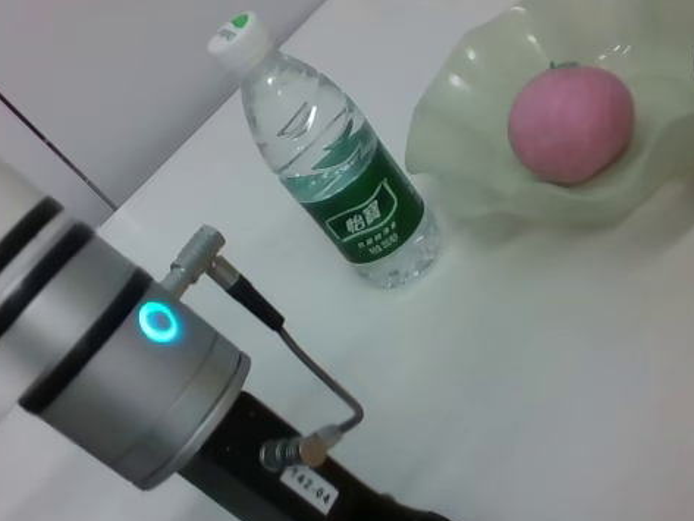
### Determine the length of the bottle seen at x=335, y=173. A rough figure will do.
Approximately 7 in.

